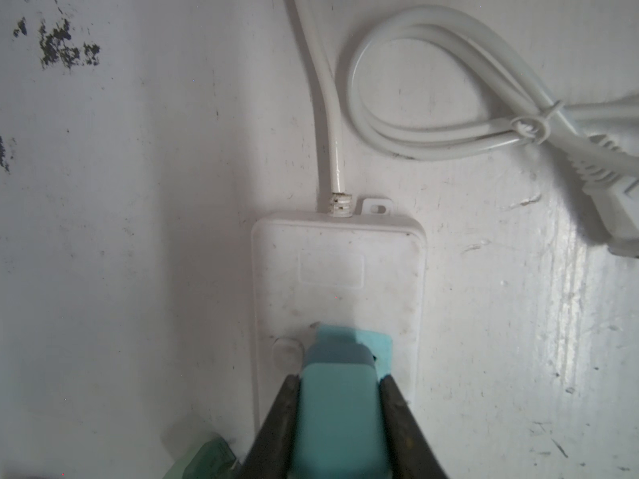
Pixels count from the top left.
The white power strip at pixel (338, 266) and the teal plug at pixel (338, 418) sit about 2.1 in from each other.
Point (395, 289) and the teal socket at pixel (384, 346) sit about 1.0 in from each other.
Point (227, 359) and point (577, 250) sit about 7.9 in from each other.
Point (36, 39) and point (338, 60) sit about 7.7 in from each other.
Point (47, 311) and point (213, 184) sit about 7.2 in from each other.
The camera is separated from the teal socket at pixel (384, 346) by 4.6 in.
